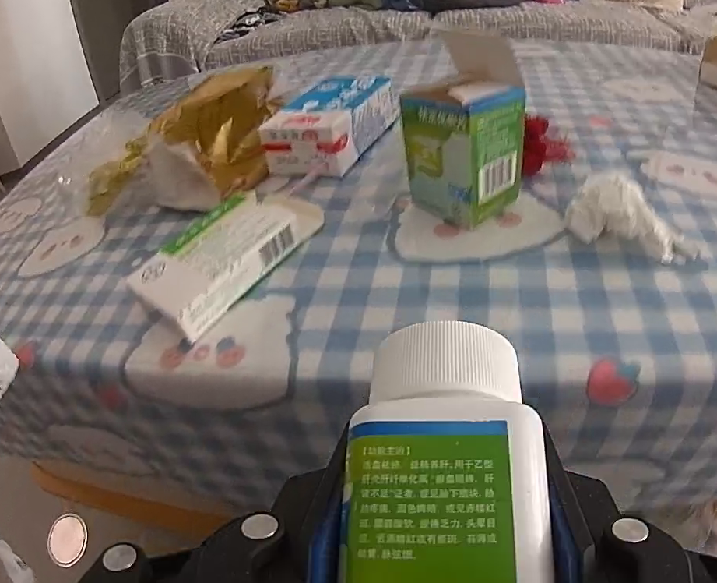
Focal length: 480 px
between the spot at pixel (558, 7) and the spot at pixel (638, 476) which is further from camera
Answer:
the spot at pixel (558, 7)
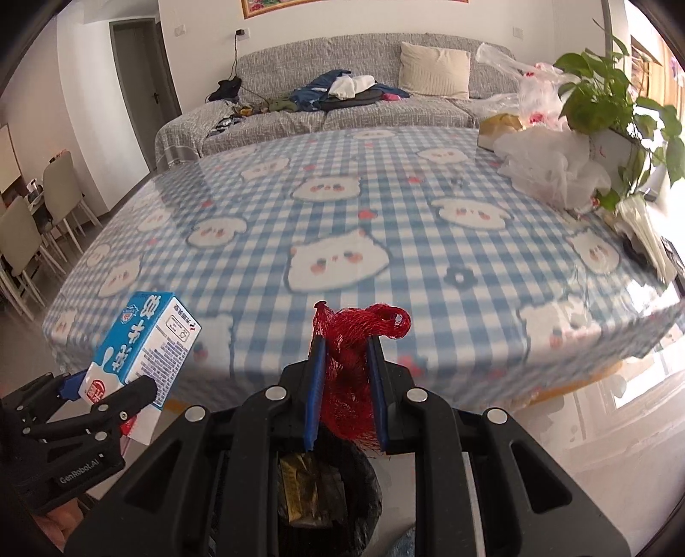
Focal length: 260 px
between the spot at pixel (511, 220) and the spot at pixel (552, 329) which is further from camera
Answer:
the spot at pixel (511, 220)
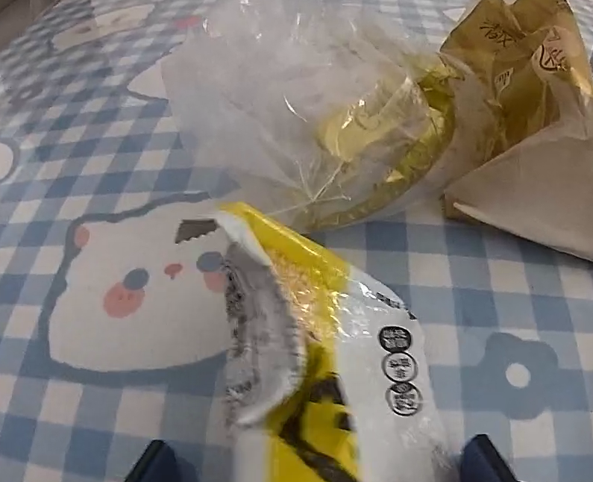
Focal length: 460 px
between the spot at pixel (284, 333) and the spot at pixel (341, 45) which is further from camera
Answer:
the spot at pixel (341, 45)
